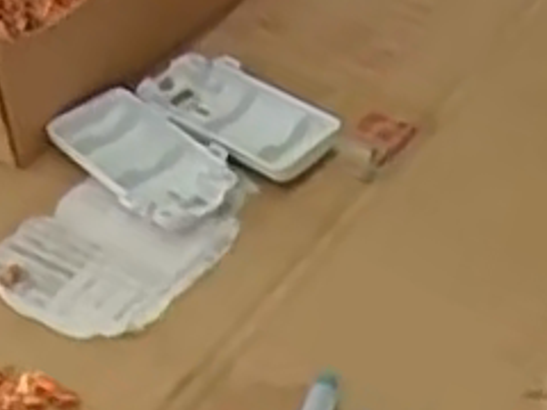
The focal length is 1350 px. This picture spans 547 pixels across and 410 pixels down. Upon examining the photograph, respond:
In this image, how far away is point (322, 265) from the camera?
0.55m

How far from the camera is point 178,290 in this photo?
549 millimetres

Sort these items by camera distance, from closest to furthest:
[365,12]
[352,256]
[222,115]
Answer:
[352,256] → [222,115] → [365,12]

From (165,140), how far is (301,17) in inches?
4.60

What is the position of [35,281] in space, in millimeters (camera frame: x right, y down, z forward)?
(-99, 32, 561)

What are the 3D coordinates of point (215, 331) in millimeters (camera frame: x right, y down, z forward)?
(-23, 49, 531)

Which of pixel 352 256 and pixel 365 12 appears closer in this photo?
pixel 352 256

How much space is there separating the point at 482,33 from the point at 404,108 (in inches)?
2.40

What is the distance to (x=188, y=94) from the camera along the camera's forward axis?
0.64 m

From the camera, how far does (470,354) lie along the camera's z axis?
52.9cm

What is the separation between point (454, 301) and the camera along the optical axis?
54.5cm

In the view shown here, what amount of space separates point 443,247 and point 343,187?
53 millimetres

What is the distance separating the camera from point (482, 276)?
557 mm

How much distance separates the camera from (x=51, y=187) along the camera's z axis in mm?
602

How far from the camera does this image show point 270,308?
21.12 inches

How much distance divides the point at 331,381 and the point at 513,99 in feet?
0.64

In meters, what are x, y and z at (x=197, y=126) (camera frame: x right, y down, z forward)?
(-0.035, -0.036, 0.623)

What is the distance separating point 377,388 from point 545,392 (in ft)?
0.21

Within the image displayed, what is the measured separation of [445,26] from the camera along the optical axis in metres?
0.67

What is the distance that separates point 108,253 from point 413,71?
7.03 inches

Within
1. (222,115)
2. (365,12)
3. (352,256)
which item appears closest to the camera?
(352,256)

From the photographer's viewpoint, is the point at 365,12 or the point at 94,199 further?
the point at 365,12
